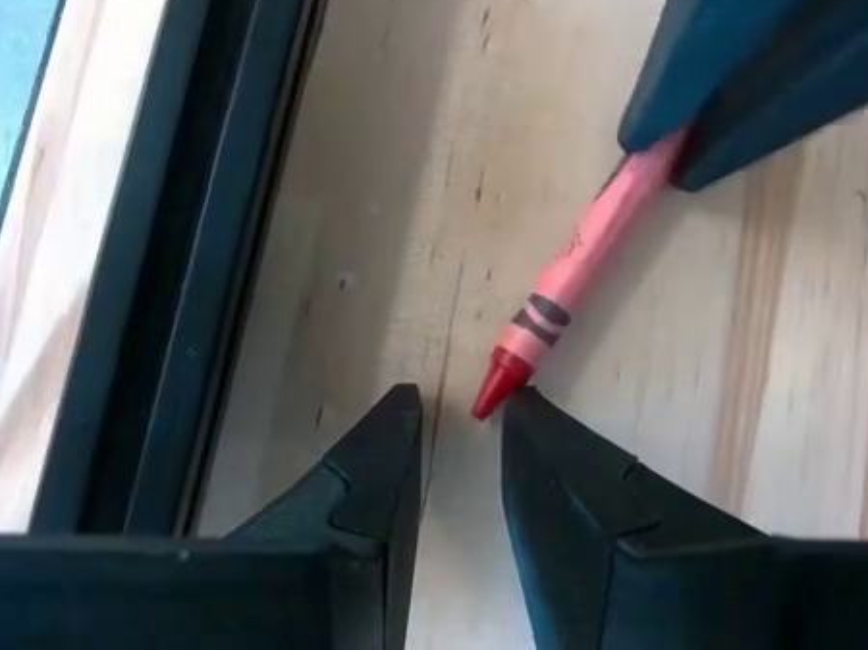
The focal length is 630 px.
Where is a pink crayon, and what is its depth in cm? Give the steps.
Pixel: (544, 315)
Opposite edges: (474, 415), (665, 139)
Size in the image = sqrt((665 - 474)**2 + (415 - 139)**2) = 336 px
Physical size ~ 5.8 cm
Distance from the camera = focal length * physical size / size in the image = 630 * 5.8 / 336 = 10.9 cm
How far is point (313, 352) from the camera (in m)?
0.11
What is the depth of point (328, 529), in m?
0.06
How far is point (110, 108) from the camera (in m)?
0.10
